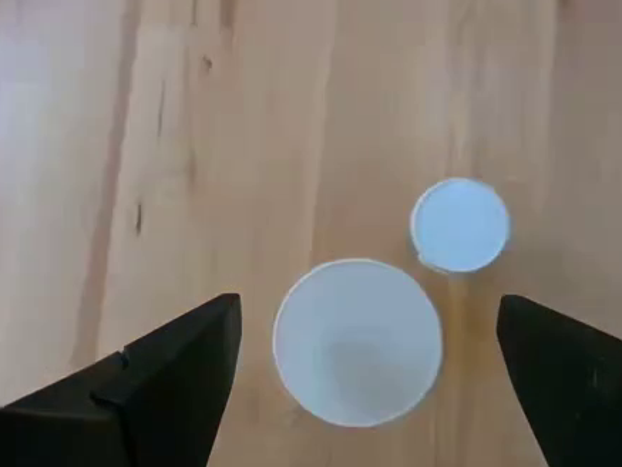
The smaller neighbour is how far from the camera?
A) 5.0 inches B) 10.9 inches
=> A
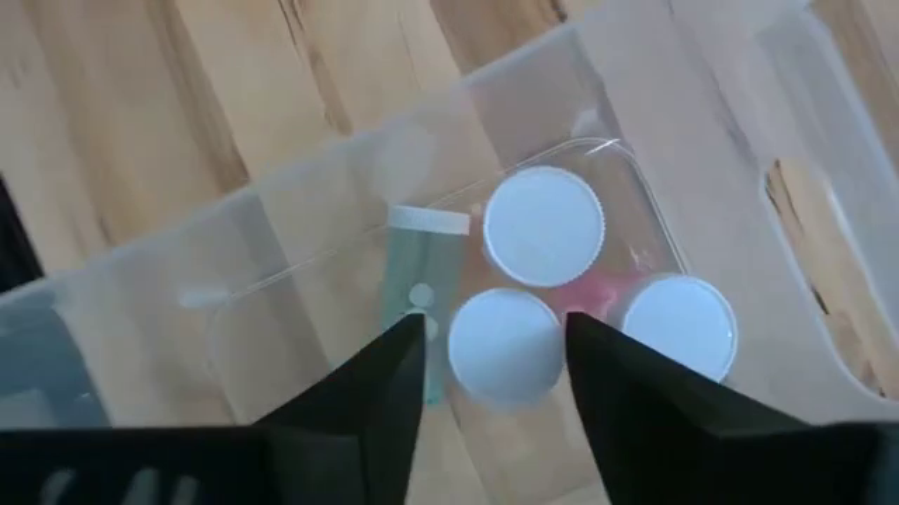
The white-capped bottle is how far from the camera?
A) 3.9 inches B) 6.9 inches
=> A
